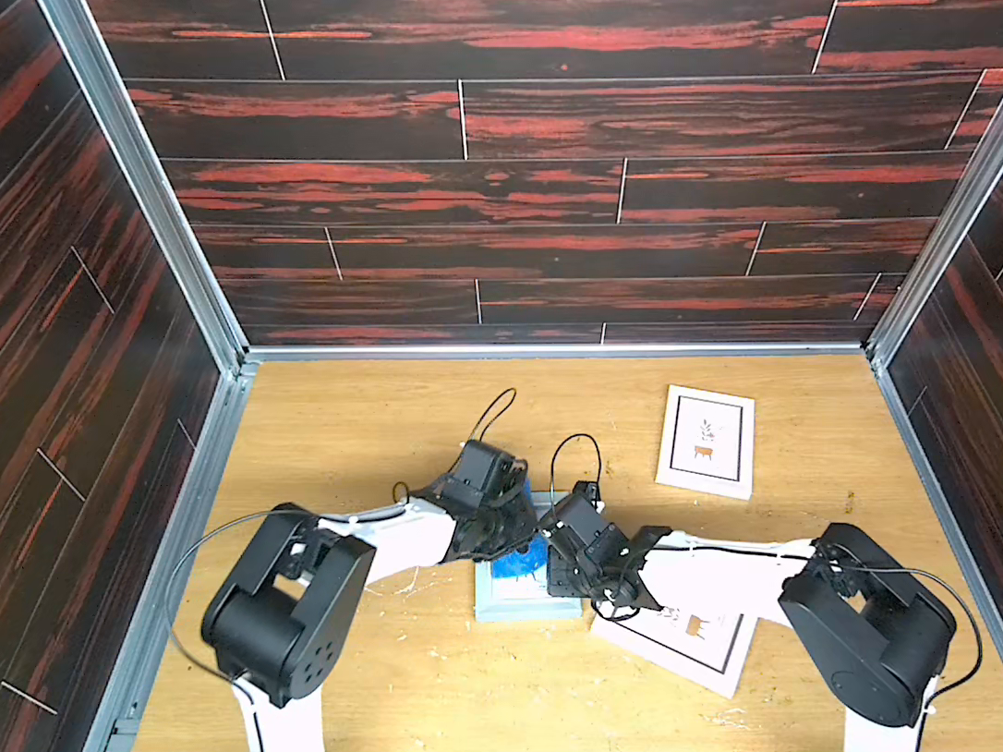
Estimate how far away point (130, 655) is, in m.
0.93
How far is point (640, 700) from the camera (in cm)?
85.5
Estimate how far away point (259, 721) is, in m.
0.55
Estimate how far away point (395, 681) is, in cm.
87.1
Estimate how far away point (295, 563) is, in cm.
56.3
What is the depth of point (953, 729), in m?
0.83
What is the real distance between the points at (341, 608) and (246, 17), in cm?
72.7
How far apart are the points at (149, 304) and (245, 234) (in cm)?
17.8
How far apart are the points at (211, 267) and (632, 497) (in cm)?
78.3
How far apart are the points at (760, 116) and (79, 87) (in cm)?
88.2
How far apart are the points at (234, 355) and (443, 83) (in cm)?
64.8
